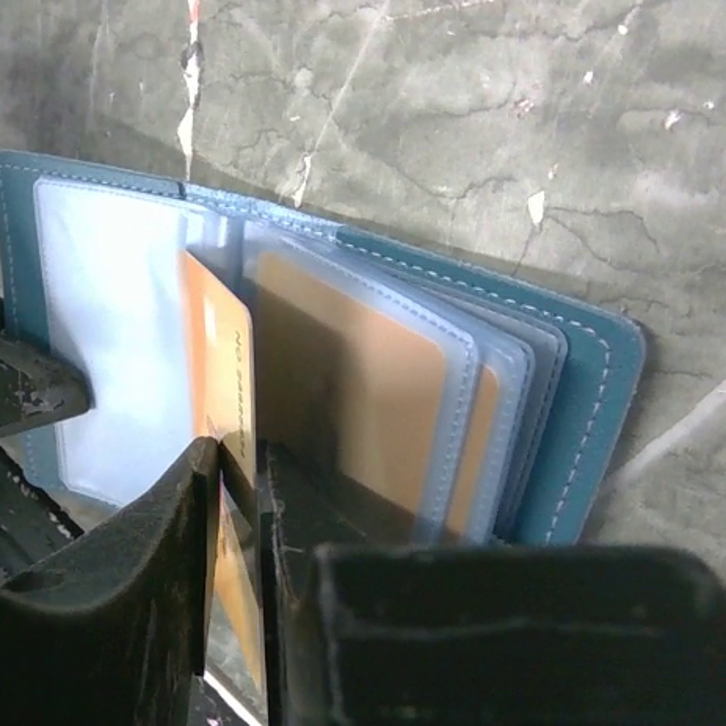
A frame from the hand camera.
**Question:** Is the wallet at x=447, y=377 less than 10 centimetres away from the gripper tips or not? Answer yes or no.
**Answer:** yes

